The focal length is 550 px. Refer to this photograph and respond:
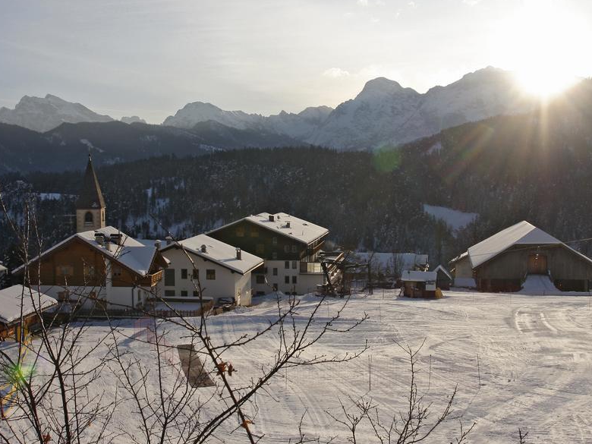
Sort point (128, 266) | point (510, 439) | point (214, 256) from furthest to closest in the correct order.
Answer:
point (214, 256)
point (128, 266)
point (510, 439)

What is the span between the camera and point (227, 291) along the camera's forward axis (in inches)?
1539

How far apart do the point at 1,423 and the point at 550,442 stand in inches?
496

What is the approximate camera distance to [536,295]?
3781 cm

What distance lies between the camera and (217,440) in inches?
495

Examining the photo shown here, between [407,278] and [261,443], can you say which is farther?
[407,278]

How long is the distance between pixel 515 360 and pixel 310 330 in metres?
8.05

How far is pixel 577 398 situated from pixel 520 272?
3169 centimetres

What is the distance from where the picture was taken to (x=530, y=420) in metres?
13.5

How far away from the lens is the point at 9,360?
3.44 metres

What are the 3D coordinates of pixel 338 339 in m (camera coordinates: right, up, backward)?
(1.78, -4.96, -23.28)

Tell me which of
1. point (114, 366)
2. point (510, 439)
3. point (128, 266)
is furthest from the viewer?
point (128, 266)

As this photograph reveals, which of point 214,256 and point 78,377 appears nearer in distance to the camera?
point 78,377

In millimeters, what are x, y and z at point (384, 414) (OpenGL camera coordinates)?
(2221, -4840, -13902)

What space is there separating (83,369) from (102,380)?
2.15m

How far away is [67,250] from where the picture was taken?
115 ft

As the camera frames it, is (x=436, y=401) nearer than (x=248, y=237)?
Yes

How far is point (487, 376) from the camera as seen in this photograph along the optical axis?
1747 cm

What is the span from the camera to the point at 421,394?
1575 cm

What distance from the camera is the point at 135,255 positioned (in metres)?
35.6

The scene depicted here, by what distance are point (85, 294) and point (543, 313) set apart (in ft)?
95.8

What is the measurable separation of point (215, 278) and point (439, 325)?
18.5m

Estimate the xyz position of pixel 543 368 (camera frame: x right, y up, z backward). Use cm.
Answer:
(817, -484, -1827)
